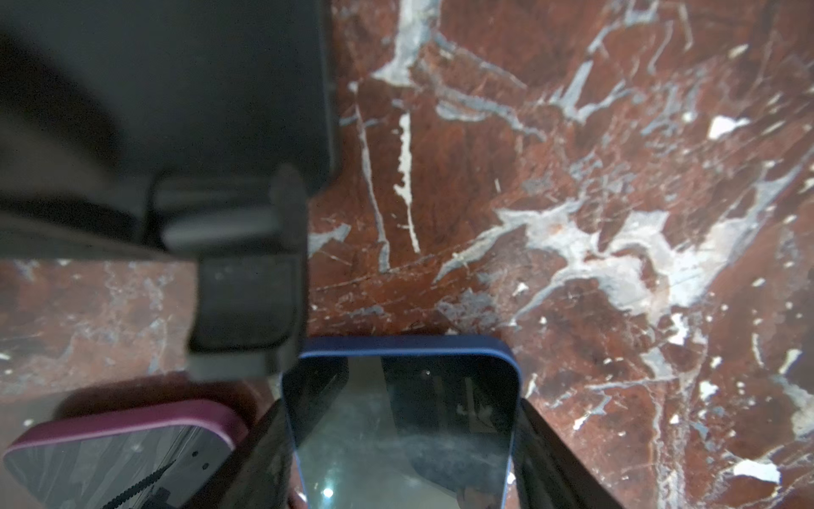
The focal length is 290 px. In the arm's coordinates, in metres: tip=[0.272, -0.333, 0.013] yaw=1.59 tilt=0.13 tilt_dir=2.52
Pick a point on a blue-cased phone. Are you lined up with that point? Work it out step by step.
Blue-cased phone: at (405, 387)
Going straight down, the gripper lands at: (405, 414)
Error right in the image ~ 0.000 m
Error up in the image ~ 0.018 m
Image right, in the arm's axes = (cos(yaw), sin(yaw)) = (cos(1.59), sin(1.59)) = (-0.019, 1.000)
Image up, in the arm's axes = (-sin(yaw), cos(yaw)) = (-1.000, -0.019)
Move = error right * image right + error up * image up = 0.000 * (-0.019, 1.000) + 0.018 * (-1.000, -0.019) = (-0.018, 0.000) m
Target = tip + move = (0.272, -0.333) + (-0.018, 0.000) = (0.254, -0.333) m
Length of the move = sqrt((-0.018)**2 + 0.000**2) = 0.018 m
Lined up (within 0.02 m)? 0.018 < 0.02, so yes
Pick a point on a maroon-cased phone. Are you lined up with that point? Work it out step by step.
Maroon-cased phone: at (124, 444)
Going straight down, the gripper lands at: (405, 414)
Error right in the image ~ -0.086 m
Error up in the image ~ 0.001 m
Image right, in the arm's axes = (cos(yaw), sin(yaw)) = (cos(1.59), sin(1.59)) = (-0.019, 1.000)
Image up, in the arm's axes = (-sin(yaw), cos(yaw)) = (-1.000, -0.019)
Move = error right * image right + error up * image up = -0.086 * (-0.019, 1.000) + 0.001 * (-1.000, -0.019) = (0.001, -0.086) m
Target = tip + move = (0.272, -0.333) + (0.001, -0.086) = (0.273, -0.419) m
Length of the move = sqrt(0.001**2 + (-0.086)**2) = 0.086 m
Lined up (within 0.02 m)? 0.086 >= 0.02, so no
